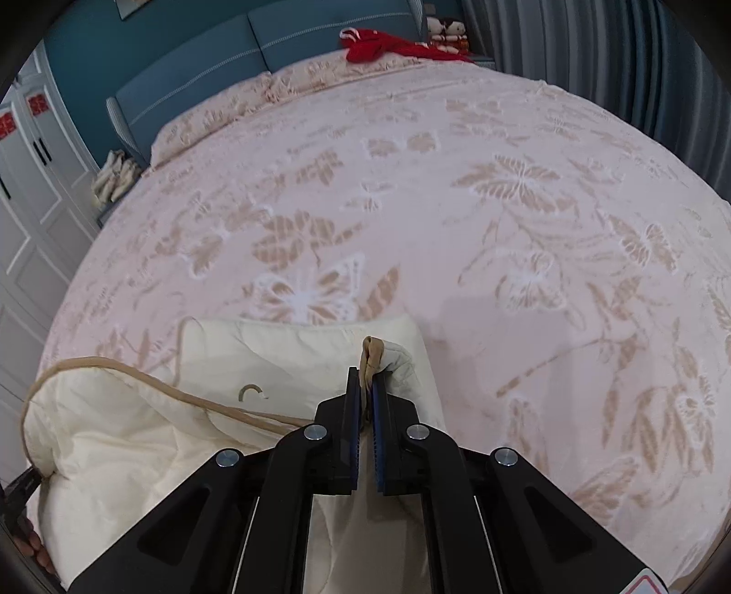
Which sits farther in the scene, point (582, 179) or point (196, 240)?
point (196, 240)

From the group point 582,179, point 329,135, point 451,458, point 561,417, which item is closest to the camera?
point 451,458

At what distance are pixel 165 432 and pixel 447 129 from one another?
554 mm

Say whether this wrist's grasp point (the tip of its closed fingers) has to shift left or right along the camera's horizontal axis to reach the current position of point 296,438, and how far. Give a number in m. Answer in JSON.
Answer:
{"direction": "left", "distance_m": 0.020}

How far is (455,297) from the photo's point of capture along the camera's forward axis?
8.05 inches

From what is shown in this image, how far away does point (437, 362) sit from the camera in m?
0.179

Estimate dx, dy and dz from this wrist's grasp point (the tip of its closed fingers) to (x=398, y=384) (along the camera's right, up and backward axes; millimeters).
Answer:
(15, -4, -17)

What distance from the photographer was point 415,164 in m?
0.337

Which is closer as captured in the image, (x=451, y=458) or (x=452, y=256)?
(x=451, y=458)

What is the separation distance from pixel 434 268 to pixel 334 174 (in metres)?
0.230

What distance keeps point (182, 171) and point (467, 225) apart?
0.907 metres

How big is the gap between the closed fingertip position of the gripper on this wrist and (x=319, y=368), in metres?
0.053

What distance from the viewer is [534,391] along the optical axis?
149 mm

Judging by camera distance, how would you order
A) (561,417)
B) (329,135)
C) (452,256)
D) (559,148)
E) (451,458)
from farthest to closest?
1. (329,135)
2. (559,148)
3. (452,256)
4. (561,417)
5. (451,458)

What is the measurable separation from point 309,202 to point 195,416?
0.273 meters

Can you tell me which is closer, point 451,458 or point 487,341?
point 451,458

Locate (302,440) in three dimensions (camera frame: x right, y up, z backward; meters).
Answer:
(-0.017, -0.036, -0.069)

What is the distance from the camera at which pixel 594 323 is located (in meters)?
0.160

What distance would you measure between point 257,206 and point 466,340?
0.331m

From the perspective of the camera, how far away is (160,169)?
91.5 centimetres

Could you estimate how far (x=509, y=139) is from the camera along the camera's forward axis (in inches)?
13.73

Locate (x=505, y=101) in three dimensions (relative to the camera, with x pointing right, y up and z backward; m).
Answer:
(0.323, 0.479, -0.473)

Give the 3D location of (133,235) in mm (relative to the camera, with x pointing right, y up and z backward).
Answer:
(-579, 178, -506)

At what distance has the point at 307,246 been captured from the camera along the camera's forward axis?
27.9 centimetres

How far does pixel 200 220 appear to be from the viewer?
0.405 m

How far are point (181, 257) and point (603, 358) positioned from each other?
0.496 metres

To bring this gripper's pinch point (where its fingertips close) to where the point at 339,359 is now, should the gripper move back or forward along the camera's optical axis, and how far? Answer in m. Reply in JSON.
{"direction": "forward", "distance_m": 0.042}
